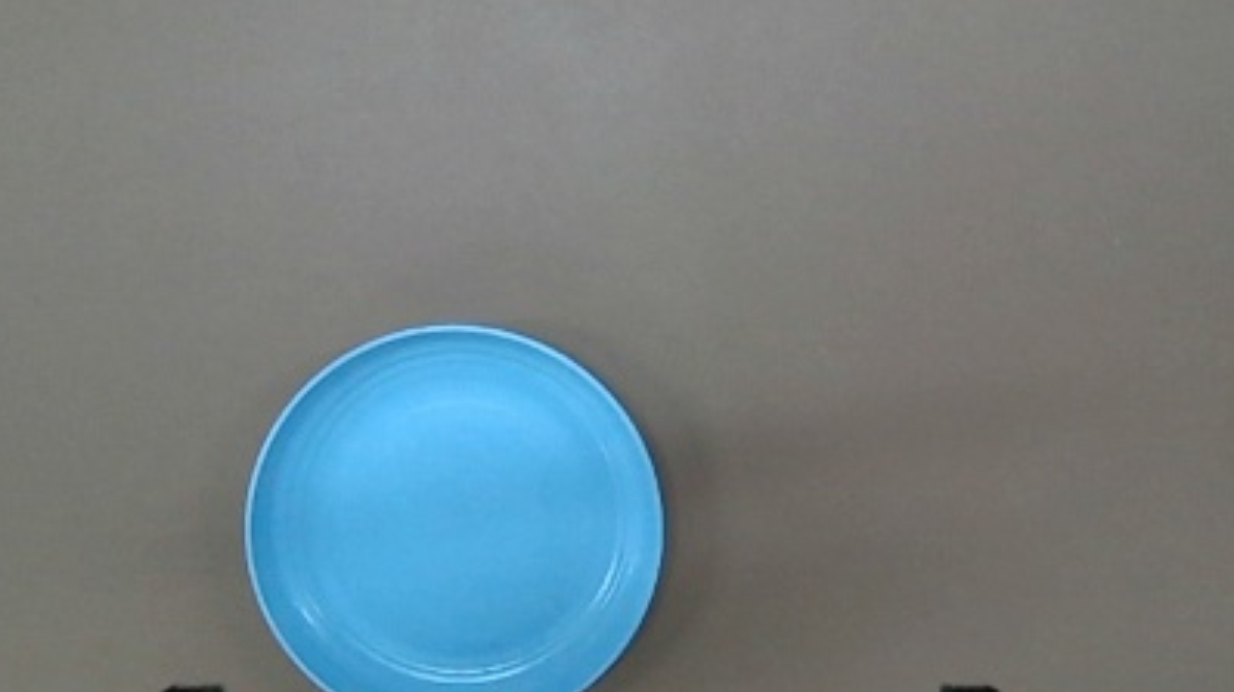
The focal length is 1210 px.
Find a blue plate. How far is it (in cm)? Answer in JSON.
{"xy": [451, 498], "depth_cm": 59.1}
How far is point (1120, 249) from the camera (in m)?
0.606
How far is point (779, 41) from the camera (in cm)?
59.3
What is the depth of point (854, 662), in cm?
61.0
